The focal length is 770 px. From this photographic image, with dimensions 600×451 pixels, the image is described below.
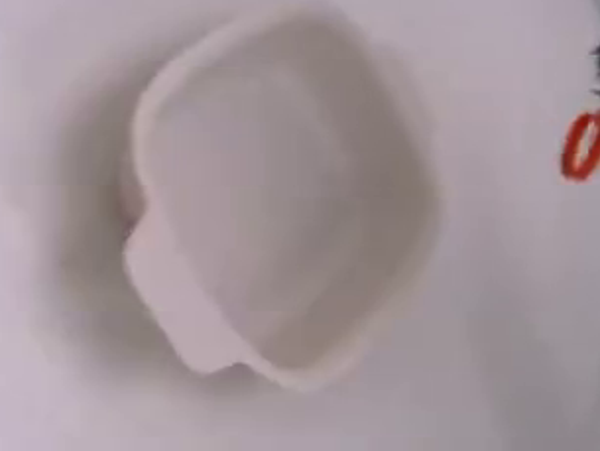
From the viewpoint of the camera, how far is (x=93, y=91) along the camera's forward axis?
31.7 centimetres

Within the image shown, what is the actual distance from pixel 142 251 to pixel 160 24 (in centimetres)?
14.0

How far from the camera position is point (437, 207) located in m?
0.410

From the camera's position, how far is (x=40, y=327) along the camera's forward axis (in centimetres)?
26.9

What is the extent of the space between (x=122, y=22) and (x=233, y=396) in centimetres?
17.1

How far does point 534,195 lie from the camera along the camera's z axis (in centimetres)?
61.3

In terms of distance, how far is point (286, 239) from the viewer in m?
0.377

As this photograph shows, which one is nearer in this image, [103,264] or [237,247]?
[103,264]

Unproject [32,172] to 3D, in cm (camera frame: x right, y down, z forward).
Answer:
(-10.1, -2.0, 28.4)

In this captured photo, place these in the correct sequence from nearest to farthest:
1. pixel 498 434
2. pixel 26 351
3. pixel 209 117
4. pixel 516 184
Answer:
1. pixel 26 351
2. pixel 209 117
3. pixel 498 434
4. pixel 516 184

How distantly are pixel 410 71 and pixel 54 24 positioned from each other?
271 millimetres

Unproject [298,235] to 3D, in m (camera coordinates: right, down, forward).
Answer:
(-0.001, 0.005, 0.384)

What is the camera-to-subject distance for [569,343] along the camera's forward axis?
58.7cm

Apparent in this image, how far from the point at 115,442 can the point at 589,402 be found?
423mm

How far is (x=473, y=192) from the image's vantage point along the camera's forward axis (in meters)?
0.538

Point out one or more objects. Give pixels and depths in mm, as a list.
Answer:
- bowl (282, 197): 383 mm

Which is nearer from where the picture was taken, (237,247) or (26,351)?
(26,351)

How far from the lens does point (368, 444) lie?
1.263 ft
